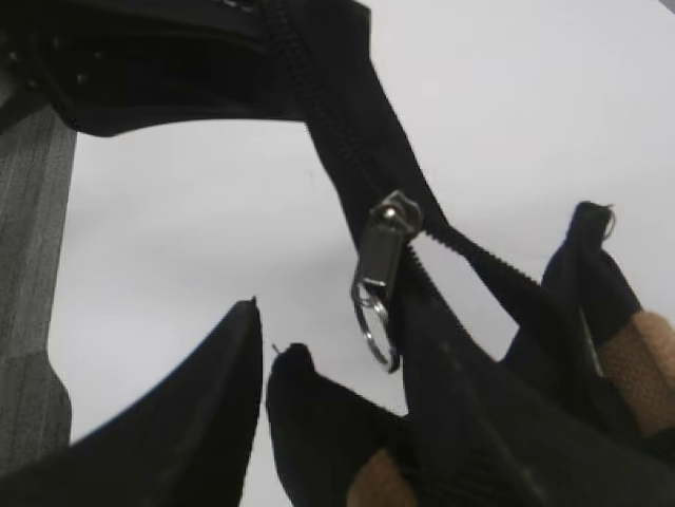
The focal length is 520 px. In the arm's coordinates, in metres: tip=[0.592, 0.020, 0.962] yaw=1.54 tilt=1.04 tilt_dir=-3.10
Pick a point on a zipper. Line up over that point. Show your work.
Zipper: pixel (382, 277)
Where the gripper would land: (379, 487)
Error right in the picture ~ 0.013 m
Error up in the picture ~ 0.007 m
Picture right, in the arm's axes = (cos(yaw), sin(yaw)) = (cos(1.54), sin(1.54)) = (0.031, 1.000)
Picture up, in the arm's axes = (-sin(yaw), cos(yaw)) = (-1.000, 0.031)
Move = error right * picture right + error up * picture up = 0.013 * (0.031, 1.000) + 0.007 * (-1.000, 0.031) = (-0.007, 0.013) m
Target = tip + move = (0.592, 0.020) + (-0.007, 0.013) = (0.585, 0.033) m
Distance to move = sqrt((-0.007)**2 + 0.013**2) = 0.015 m
Lined up before moving (within 0.02 m)? 0.015 < 0.02, so yes
